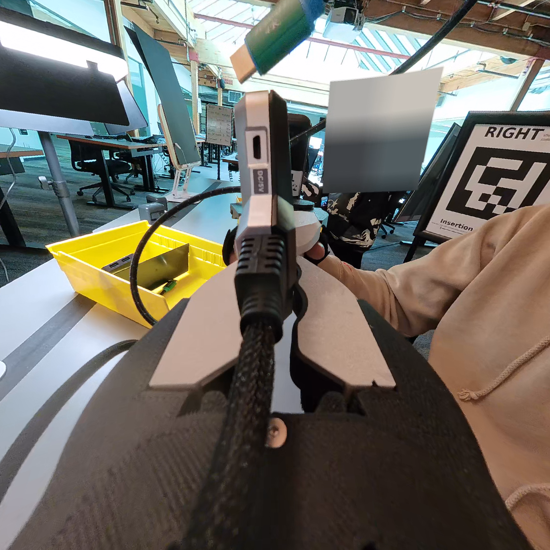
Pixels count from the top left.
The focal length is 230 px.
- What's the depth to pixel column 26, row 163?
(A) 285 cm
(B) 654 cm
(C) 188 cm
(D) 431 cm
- (D)
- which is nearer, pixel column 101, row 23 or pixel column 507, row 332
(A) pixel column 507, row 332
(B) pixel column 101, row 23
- (A)
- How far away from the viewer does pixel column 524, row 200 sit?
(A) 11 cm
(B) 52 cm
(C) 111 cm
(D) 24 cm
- (B)
